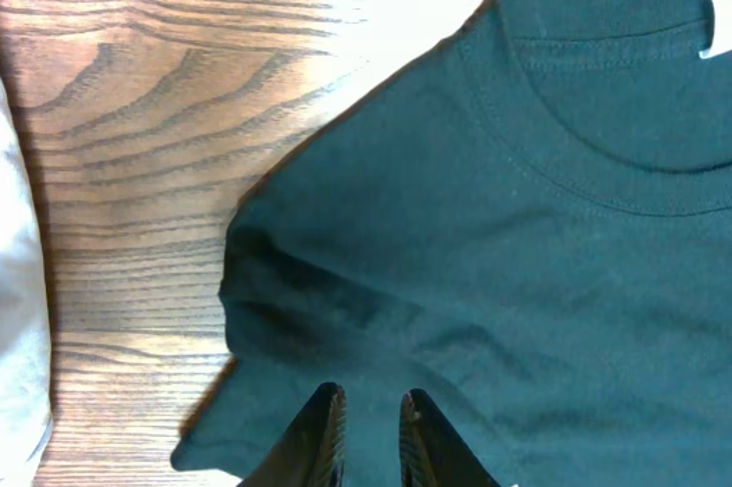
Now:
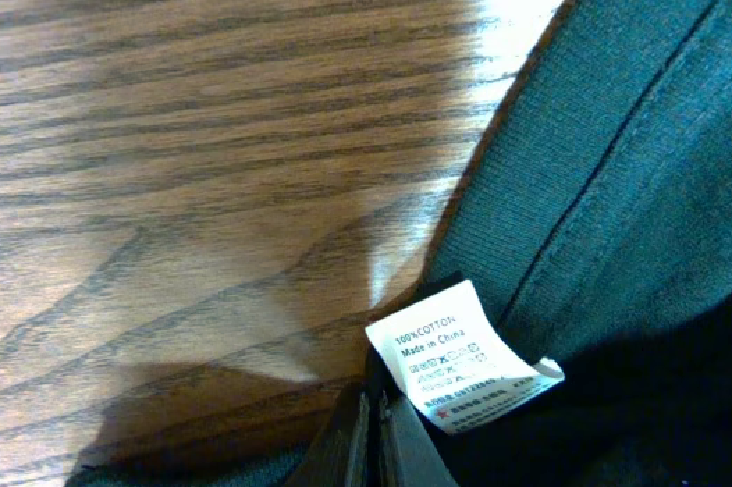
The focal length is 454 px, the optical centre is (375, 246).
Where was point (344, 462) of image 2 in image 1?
on the gripper
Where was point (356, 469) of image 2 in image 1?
on the gripper
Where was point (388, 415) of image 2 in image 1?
on the gripper
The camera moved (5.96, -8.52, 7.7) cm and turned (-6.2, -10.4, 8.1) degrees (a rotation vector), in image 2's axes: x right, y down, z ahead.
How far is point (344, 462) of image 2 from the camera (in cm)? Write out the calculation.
In image 1: it moves with the camera, so can't triangulate
Depth by eye ≈ 6.2 cm
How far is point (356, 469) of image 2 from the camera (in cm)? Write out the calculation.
In image 1: it moves with the camera, so can't triangulate
Depth by eye ≈ 6.7 cm
